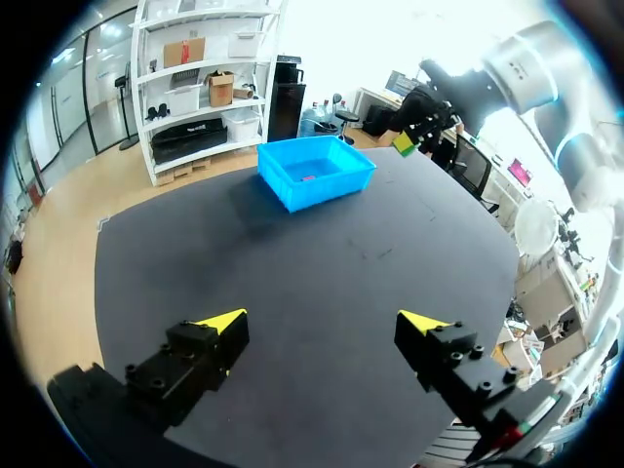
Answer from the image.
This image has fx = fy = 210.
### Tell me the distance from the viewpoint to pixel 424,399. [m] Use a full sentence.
The estimated depth of pixel 424,399 from the camera is 0.209 m.

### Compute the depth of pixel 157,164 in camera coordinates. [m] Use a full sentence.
Measured from the camera, pixel 157,164 is 1.247 m away.

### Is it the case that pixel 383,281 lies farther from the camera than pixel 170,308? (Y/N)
Y

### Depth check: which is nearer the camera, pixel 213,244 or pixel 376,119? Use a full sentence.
Between pixel 213,244 and pixel 376,119, the one more in the foreground is pixel 213,244.

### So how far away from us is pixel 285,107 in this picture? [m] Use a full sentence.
From where the picture was taken, pixel 285,107 is about 1.720 m away.

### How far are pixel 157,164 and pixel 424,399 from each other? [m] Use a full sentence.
The segment joining pixel 157,164 and pixel 424,399 has a length of 2.063 m.

